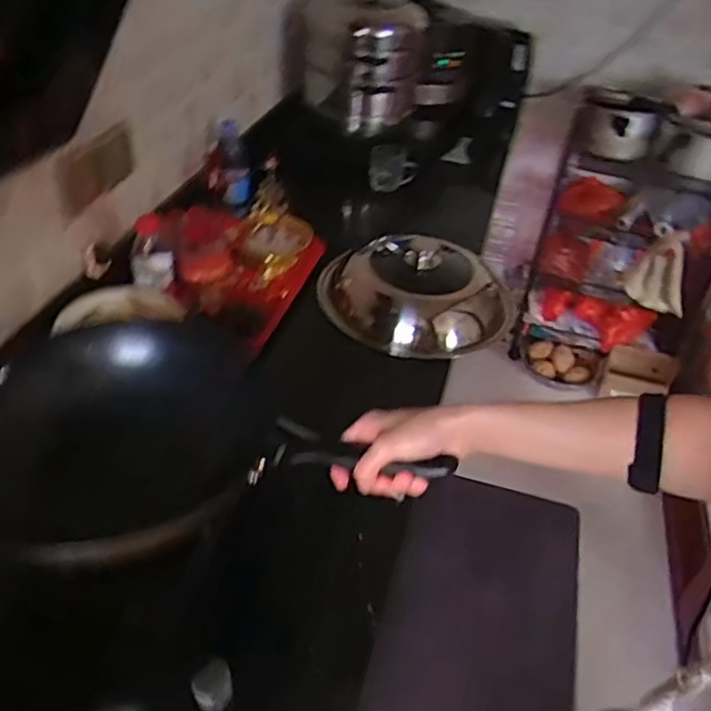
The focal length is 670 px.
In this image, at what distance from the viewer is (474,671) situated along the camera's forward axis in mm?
1482

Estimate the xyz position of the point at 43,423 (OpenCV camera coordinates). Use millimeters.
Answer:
(-349, 76, 744)

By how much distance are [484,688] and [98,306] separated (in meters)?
1.152

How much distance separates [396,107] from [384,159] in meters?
0.149

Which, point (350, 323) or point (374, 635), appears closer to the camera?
point (350, 323)

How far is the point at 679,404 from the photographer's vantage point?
522 millimetres

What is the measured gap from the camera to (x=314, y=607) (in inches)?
56.70

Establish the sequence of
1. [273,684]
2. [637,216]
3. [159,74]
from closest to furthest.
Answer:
[159,74], [273,684], [637,216]

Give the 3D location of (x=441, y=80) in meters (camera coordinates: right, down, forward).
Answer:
(0.246, -0.788, 1.910)

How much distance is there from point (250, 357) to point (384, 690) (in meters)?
0.856

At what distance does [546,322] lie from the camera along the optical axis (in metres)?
2.473

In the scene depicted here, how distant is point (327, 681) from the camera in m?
1.427

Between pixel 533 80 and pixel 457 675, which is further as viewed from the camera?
pixel 533 80

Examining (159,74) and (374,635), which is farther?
(374,635)

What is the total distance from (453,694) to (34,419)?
3.775 ft

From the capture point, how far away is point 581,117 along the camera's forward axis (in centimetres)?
208.7

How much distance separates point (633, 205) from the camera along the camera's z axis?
6.752ft

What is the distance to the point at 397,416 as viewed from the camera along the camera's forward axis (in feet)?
1.998

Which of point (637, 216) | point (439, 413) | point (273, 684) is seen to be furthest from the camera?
point (637, 216)

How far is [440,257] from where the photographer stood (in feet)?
3.992

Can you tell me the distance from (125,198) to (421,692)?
1194 mm

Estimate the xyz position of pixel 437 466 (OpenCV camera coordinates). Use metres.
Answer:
(0.075, 0.101, 0.606)

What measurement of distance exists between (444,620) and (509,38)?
1602 millimetres
